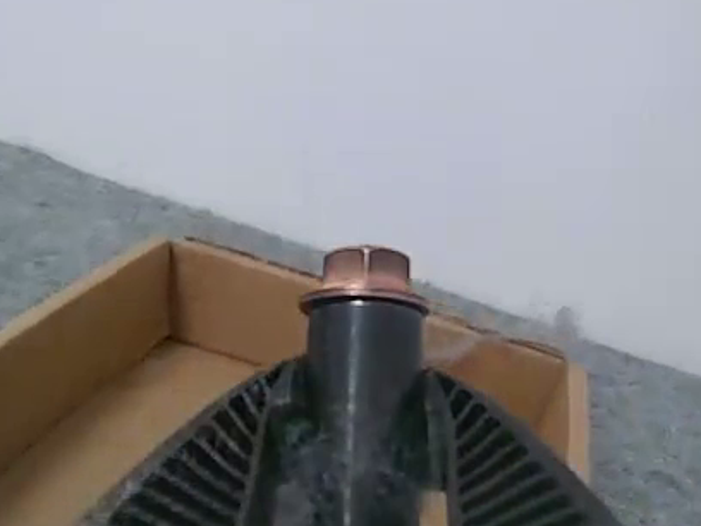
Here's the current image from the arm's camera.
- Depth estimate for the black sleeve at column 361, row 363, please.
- I'd estimate 11.5 centimetres.
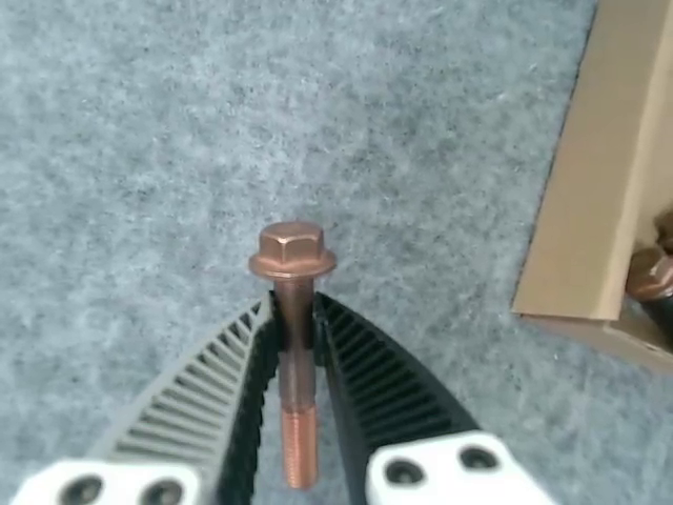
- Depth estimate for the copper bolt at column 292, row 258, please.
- I'd estimate 11.5 centimetres.
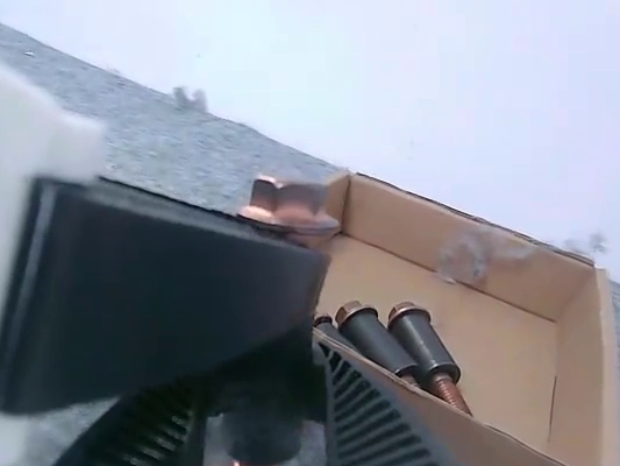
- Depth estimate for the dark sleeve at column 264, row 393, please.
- I'd estimate 11.6 centimetres.
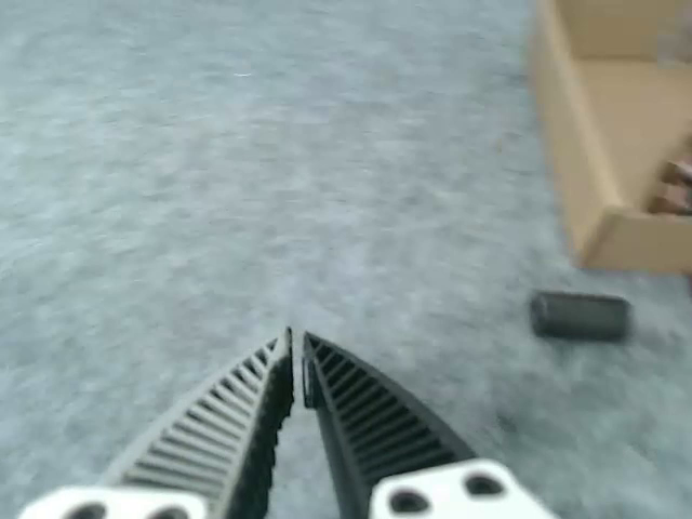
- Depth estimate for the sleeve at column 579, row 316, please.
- I'd estimate 17.4 centimetres.
